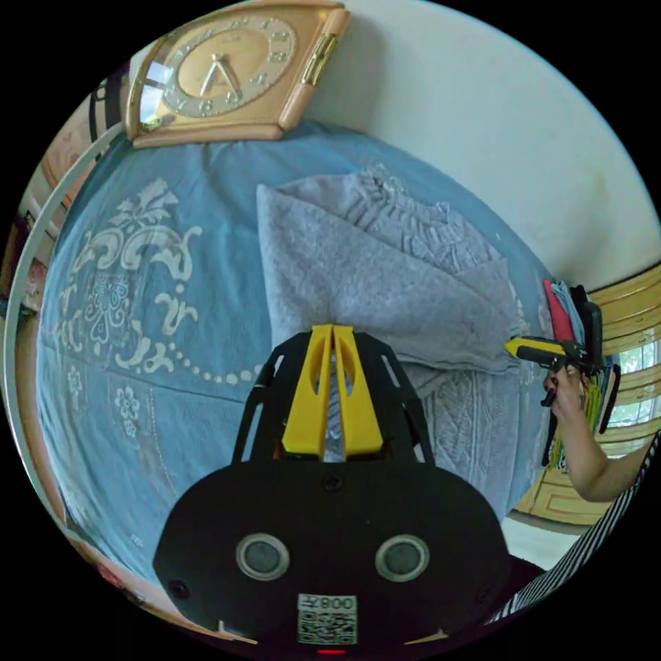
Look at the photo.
depth difference (point 498,350 farther than point 378,242) (centimetres): 4.6
distance point 460,370 to point 241,385 (centimetres): 32.4
distance camera to point 460,370 (centimetres): 28.0
viewer distance to point 266,317 (centimetres): 21.1
line length point 244,233 to point 266,317 (centimetres): 12.1
farther object (point 244,233 | point 477,322): point 477,322
line length point 477,322 to point 498,350 (centimetres): 9.5
